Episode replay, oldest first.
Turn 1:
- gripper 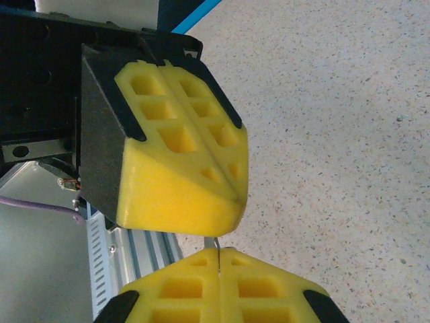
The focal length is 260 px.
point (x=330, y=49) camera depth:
345 mm
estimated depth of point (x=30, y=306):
433 mm
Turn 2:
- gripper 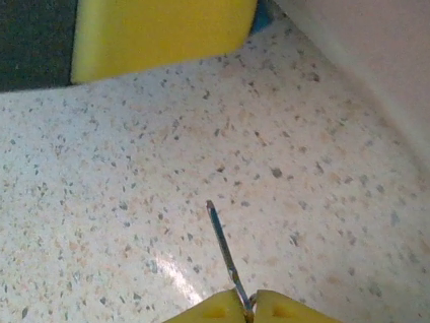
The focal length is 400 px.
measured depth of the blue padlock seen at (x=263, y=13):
89 mm
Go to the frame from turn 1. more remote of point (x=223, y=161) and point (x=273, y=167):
Point (x=273, y=167)
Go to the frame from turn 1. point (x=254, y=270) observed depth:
74 mm
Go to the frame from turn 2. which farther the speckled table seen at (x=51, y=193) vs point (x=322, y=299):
The speckled table seen at (x=51, y=193)
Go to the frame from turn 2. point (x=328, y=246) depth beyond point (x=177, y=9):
49 mm
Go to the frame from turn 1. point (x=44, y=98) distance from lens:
100 mm
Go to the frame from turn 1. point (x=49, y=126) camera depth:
109 mm
